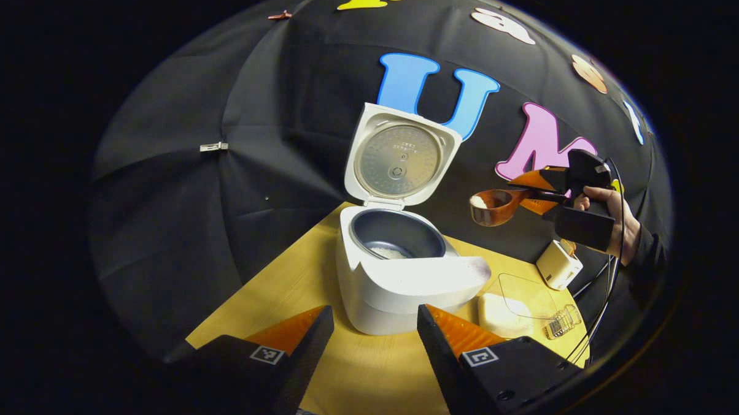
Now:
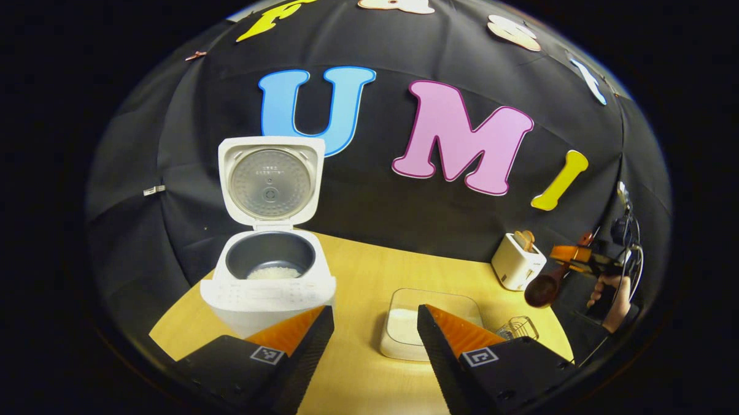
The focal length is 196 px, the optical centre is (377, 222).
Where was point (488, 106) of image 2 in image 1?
[571, 134]
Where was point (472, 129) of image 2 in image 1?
[558, 151]
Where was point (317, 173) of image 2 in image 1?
[447, 160]
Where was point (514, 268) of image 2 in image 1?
[558, 269]
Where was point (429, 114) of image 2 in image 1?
[533, 131]
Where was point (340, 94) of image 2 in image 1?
[468, 94]
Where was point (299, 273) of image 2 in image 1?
[403, 254]
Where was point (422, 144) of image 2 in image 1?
[523, 154]
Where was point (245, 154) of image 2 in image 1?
[390, 124]
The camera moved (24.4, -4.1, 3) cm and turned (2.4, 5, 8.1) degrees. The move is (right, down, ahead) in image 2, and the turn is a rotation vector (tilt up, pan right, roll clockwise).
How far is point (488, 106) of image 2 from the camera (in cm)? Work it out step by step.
Same point in image 1: (571, 134)
Lens distortion: too large to triangulate
Depth by eye ≈ 35.3 cm
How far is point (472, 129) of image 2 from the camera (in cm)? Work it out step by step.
Same point in image 1: (558, 151)
Lens distortion: too large to triangulate
Depth by eye ≈ 40.3 cm
